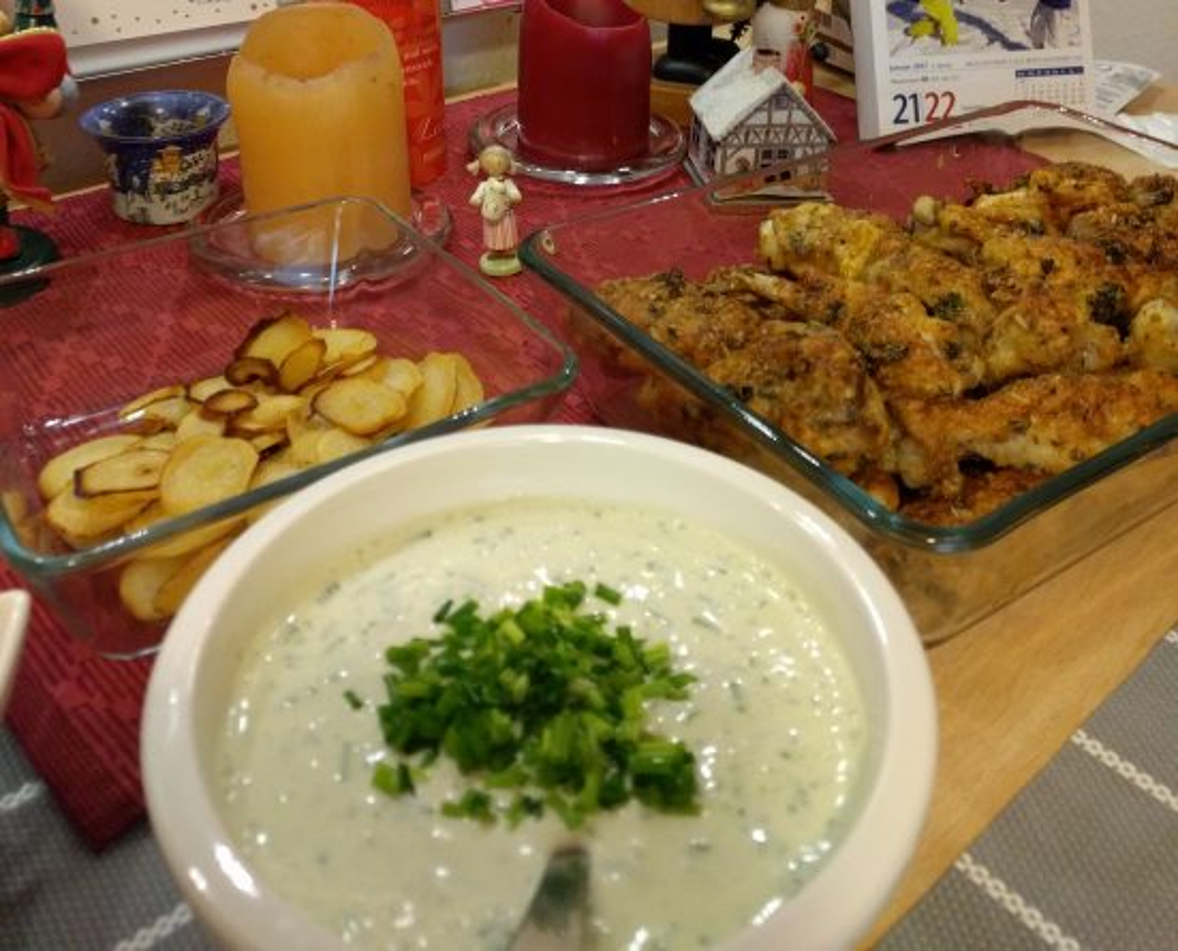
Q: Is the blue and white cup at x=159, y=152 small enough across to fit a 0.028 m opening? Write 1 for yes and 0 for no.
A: 0
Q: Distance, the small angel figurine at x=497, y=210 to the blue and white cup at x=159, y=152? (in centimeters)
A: ~17.0 cm
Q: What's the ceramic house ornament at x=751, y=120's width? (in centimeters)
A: ~6.7 cm
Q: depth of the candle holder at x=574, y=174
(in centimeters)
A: ~95.1 cm
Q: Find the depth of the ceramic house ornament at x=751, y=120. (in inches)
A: ~35.6 in
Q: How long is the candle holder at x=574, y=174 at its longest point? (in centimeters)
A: ~11.9 cm
